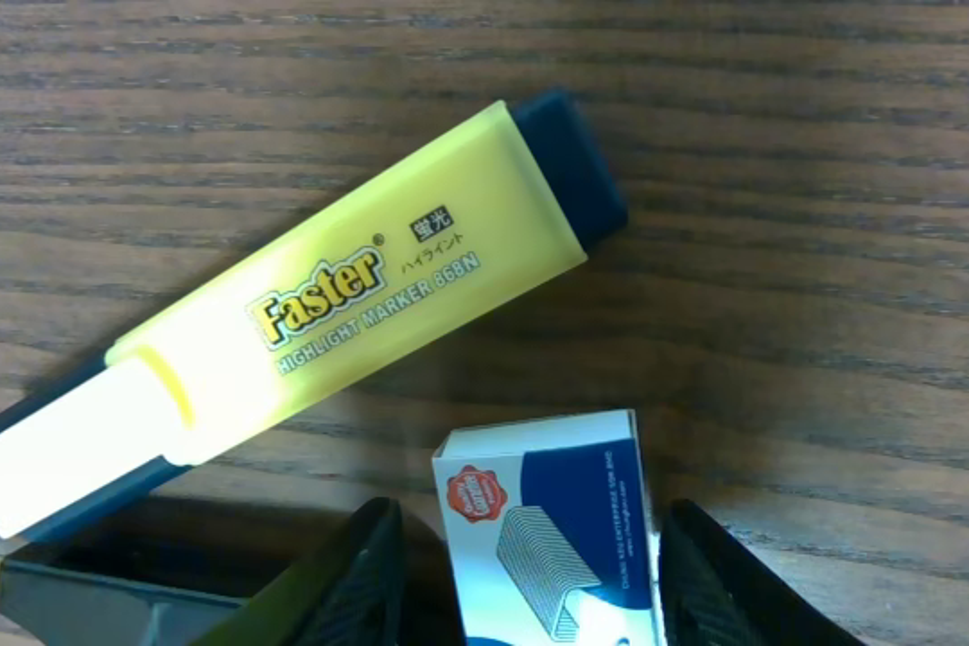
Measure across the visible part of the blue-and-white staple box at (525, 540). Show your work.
True size ≈ 3.0 cm
Edge pixels: (450, 549), (650, 526)
Size in pixels = √((650 - 450)² + (549 - 526)²) = 201 px
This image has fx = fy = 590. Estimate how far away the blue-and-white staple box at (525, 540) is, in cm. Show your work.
Depth = focal length × true size / size in pixels = 590 × 3.0 / 201 = 8.8 cm
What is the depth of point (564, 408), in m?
0.099
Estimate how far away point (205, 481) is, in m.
0.108
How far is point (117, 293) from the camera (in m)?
0.104
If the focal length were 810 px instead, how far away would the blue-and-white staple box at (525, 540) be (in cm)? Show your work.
Depth = focal length × true size / size in pixels = 810 × 3.0 / 201 = 12.1 cm
